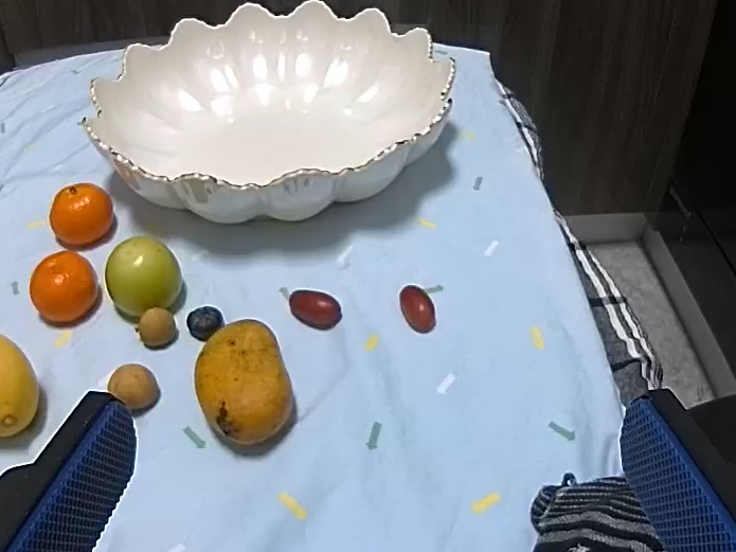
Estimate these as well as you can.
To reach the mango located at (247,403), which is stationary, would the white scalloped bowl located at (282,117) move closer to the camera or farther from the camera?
Closer
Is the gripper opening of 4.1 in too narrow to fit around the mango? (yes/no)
No
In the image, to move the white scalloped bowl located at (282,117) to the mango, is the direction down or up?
Down
